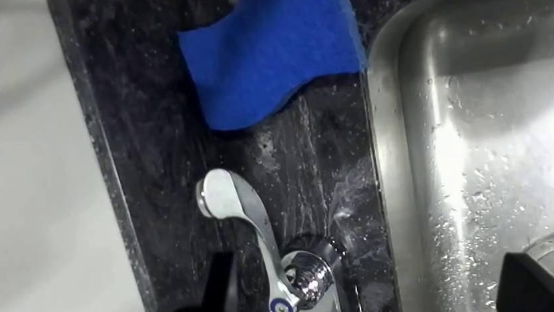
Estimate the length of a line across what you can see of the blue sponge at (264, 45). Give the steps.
Physical size ≈ 11.2 cm
Edge pixels: (192, 82), (349, 3)
Apparent size = √((349 − 192)² + (82 − 3)²) = 176 px
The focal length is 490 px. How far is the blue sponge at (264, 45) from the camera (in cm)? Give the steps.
Distance from the camera = focal length × physical size / apparent size = 490 × 11.2 / 176 = 31.2 cm
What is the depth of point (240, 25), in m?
0.304
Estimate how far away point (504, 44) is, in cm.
38.3
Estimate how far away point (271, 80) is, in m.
0.308
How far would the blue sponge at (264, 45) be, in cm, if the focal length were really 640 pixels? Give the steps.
Distance from the camera = focal length × physical size / apparent size = 640 × 11.2 / 176 = 40.7 cm
